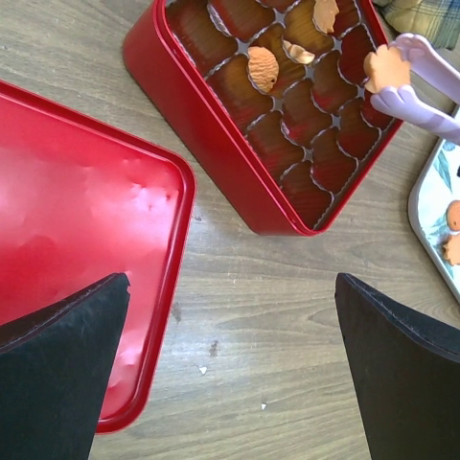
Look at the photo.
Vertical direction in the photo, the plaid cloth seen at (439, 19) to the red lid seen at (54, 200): down.
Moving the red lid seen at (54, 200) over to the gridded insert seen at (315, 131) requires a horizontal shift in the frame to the right.
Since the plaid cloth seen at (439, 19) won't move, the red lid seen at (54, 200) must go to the right in the image to meet it.
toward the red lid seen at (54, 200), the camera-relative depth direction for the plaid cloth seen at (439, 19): closer
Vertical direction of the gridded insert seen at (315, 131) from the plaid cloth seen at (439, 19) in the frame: down
